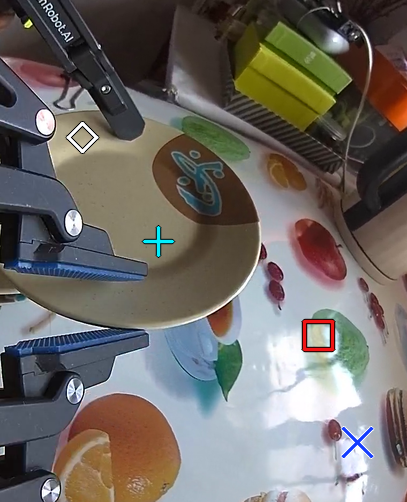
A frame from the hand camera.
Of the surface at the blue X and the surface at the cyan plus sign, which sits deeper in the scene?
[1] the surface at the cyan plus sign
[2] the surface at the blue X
2
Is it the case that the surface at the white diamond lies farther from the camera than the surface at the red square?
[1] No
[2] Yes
1
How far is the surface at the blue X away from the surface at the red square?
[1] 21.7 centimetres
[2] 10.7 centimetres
2
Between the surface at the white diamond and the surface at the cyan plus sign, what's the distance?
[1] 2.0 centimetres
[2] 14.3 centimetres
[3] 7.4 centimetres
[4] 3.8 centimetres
3
